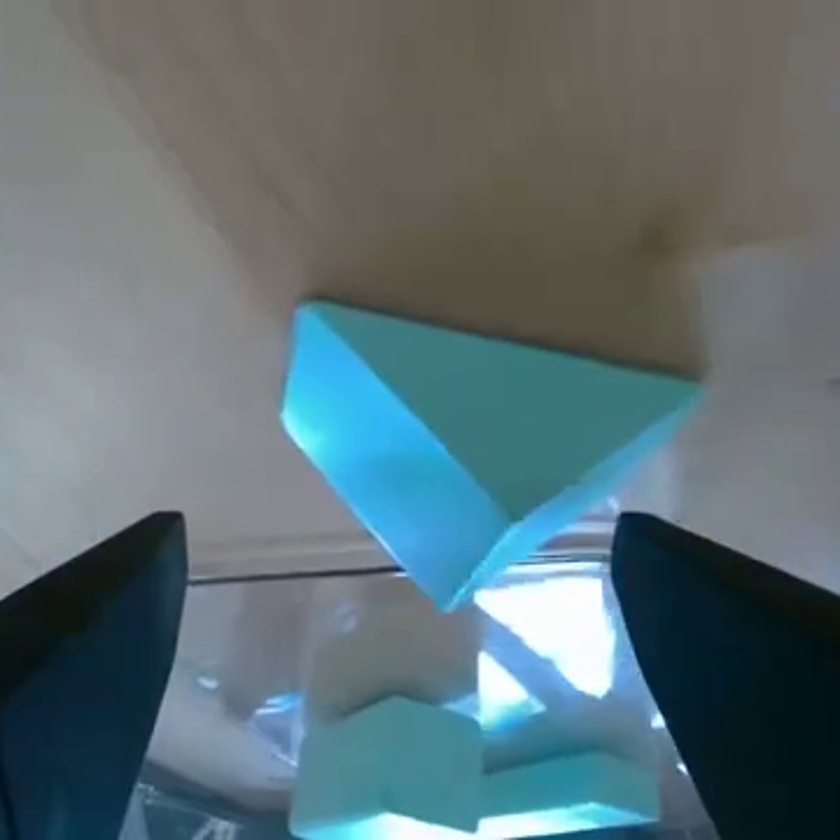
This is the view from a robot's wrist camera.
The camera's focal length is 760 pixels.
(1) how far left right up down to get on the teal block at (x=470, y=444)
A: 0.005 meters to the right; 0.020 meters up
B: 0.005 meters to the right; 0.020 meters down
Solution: A
